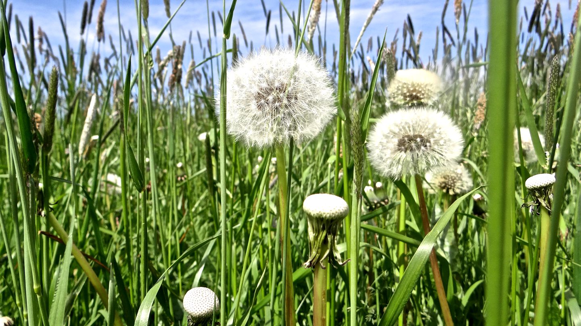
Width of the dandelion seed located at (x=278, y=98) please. approximately 0.050 meters
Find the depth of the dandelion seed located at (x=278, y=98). approximately 0.231 meters
